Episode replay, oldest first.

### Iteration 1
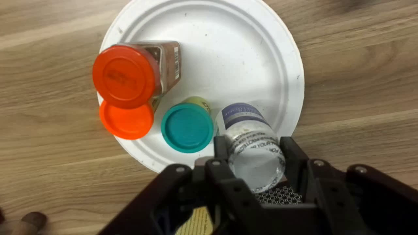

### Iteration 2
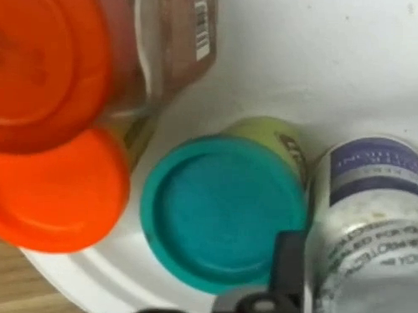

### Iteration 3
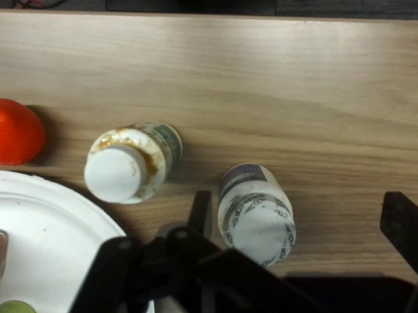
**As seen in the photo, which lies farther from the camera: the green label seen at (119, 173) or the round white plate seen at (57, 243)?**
round white plate

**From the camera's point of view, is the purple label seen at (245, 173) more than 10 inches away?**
No.

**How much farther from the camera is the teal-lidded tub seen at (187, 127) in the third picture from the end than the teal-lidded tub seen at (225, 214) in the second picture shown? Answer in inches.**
1.7

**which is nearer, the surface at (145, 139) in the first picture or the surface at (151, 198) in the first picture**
surface at (151, 198) in the first picture

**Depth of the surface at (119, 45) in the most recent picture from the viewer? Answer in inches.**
9.3

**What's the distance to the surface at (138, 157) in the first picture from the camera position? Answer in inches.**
11.1

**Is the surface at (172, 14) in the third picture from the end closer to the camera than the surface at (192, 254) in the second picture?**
No.

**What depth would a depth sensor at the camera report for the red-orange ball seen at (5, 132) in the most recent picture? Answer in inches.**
8.2

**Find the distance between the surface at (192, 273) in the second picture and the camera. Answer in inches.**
7.4

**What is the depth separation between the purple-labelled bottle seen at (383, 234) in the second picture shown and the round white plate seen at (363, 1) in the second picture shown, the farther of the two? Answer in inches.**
2.1

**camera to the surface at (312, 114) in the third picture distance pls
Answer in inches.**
9.4

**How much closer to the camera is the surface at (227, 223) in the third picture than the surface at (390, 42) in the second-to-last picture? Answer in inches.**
1.4

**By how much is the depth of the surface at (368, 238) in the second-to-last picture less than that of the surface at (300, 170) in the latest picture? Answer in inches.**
3.7

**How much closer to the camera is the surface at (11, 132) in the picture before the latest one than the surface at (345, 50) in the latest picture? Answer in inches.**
3.9

